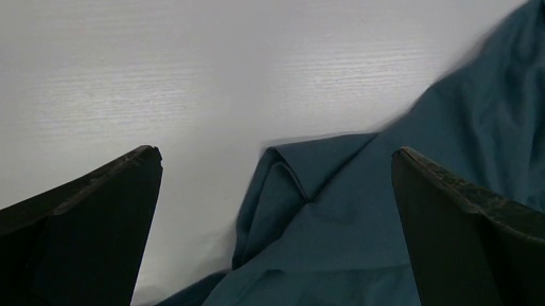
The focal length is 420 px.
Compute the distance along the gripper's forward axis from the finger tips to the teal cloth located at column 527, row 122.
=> About 13.8 centimeters.
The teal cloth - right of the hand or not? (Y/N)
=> Y.
